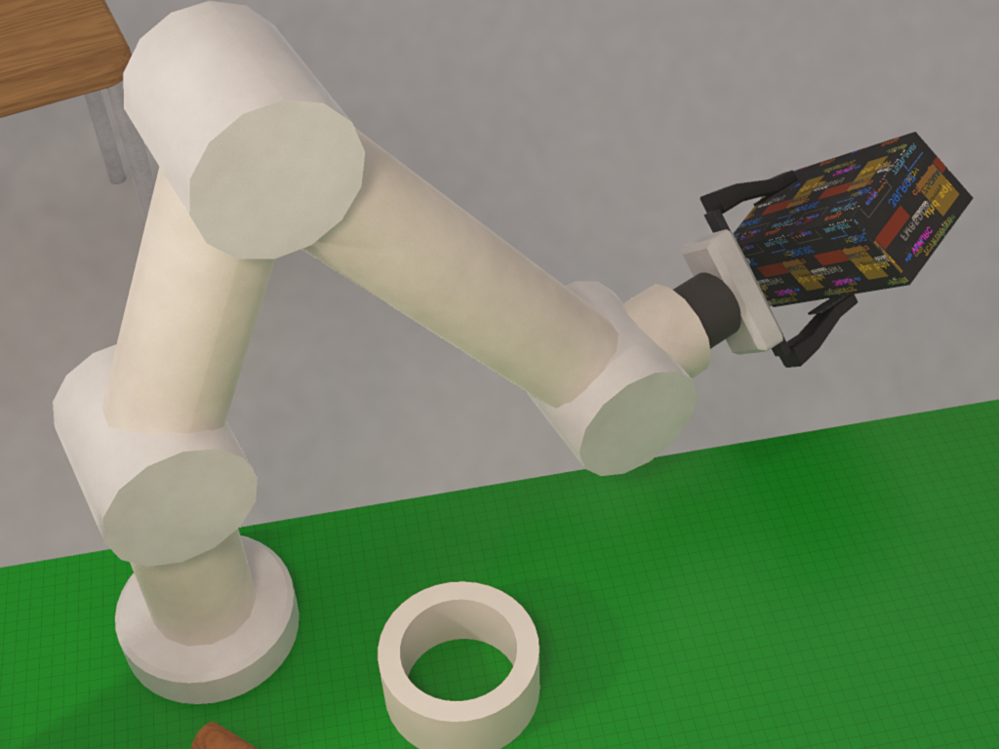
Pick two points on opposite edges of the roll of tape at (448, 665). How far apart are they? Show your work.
Real size ≈ 10.2 cm
Edges: (379, 665), (539, 665)
Apparent size = 539 - 379 = 160 px
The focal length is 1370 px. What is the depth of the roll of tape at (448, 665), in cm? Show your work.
Depth = focal length × real size / apparent size = 1370 × 10.2 / 160 = 87.3 cm
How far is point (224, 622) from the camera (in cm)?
89.9
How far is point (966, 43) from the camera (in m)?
2.482
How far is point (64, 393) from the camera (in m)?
0.808
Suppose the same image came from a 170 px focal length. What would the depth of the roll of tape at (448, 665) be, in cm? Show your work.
Depth = focal length × real size / apparent size = 170 × 10.2 / 160 = 10.8 cm
